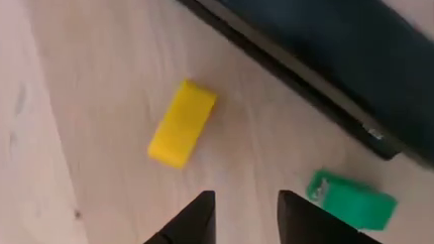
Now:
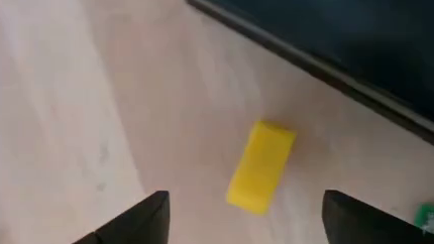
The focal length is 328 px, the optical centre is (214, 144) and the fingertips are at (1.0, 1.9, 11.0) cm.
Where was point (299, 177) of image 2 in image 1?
[216, 136]
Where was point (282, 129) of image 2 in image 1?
[205, 90]
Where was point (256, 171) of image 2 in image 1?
[179, 129]
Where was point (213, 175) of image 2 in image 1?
[135, 130]
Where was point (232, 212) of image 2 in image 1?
[150, 166]
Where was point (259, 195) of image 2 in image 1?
[180, 151]
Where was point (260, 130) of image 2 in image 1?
[185, 90]
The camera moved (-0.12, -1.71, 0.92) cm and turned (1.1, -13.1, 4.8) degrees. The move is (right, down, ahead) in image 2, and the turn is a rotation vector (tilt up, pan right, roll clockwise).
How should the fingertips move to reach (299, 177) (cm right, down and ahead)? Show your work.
Same point in image 1: (216, 136)
Lens distortion: small
With the camera's turn undone = (216, 136) rotated by (-1.1, 13.1, -4.8) degrees = (292, 139)
Shift in y = 139 - 177 = -38 px
Pixels from centre = 139 - 144 = -5 px
Depth = (focal length * move down - pixels from centre * move ahead) / shift = (328 * (-1.71) - (-5) * 0.92) / (-38) = (-560.88 - (-4.6)) / (-38) = -556.28 / (-38) = 14.6 cm
Right of the camera = (x - centre x) * depth / focal length = (299 - 214) * 14.6 / 328 = 3.8 cm
Down from the camera = (y - centre y) * depth / focal length = (177 - 144) * 14.6 / 328 = 1.5 cm
Offset = (right, down, depth) - fingertips = (3.8, 1.5, 14.6) - (1.0, 1.9, 11.0) = (2.8, -0.4, 3.6) cm
Between the fingers? no
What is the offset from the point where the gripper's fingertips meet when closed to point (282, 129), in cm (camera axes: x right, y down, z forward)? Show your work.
Same point in image 1: (205, 90)
Lens distortion: small
With the camera's turn undone = (205, 90) rotated by (-1.1, 13.1, -4.8) degrees = (276, 93)
Shift in y = 93 - 129 = -36 px
Pixels from centre = 93 - 144 = -51 px
Depth = (focal length * move down - pixels from centre * move ahead) / shift = (328 * (-1.71) - (-51) * 0.92) / (-36) = (-560.88 - (-46.92)) / (-36) = -513.96 / (-36) = 14.3 cm
Right of the camera = (x - centre x) * depth / focal length = (282 - 214) * 14.3 / 328 = 3.0 cm
Down from the camera = (y - centre y) * depth / focal length = (129 - 144) * 14.3 / 328 = -0.7 cm
Offset = (right, down, depth) - fingertips = (3.0, -0.7, 14.3) - (1.0, 1.9, 11.0) = (2.0, -2.6, 3.3) cm
Between the fingers? no
